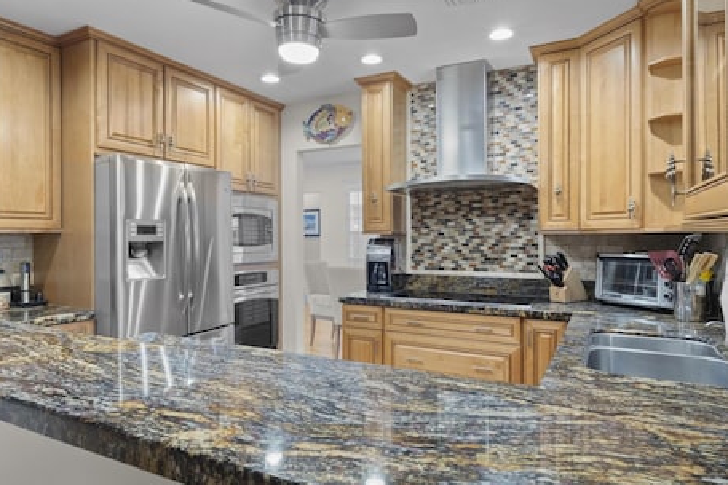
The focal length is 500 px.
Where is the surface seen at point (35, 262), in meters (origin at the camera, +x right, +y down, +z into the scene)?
(-1.95, 0.12, 2.89)

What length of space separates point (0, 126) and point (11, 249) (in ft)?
2.42

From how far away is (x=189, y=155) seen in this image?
3.27m

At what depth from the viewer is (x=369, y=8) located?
7.82ft

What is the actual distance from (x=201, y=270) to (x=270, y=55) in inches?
55.4

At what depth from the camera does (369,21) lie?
2.01 m

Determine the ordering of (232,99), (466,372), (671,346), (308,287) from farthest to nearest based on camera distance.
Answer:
(308,287) > (232,99) > (466,372) > (671,346)

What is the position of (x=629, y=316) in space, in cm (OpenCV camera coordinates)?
(128, 36, 249)

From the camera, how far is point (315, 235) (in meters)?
7.60

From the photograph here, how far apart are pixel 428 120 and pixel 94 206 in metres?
2.29

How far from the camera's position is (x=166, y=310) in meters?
2.87

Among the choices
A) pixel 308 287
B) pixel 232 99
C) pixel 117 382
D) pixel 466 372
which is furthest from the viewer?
pixel 308 287

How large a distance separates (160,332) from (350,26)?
195cm

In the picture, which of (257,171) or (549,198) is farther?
(257,171)

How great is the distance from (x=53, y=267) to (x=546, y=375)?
107 inches

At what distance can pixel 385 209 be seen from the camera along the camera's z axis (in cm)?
352

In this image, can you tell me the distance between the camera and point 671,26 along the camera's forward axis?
2394mm

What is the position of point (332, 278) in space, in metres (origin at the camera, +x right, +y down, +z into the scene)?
(-0.35, 0.39, 5.46)

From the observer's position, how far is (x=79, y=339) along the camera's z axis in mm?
1314

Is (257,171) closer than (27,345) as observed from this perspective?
No

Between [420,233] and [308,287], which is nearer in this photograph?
[420,233]

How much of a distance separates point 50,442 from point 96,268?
5.88 feet

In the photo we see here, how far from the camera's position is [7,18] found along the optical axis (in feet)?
7.93
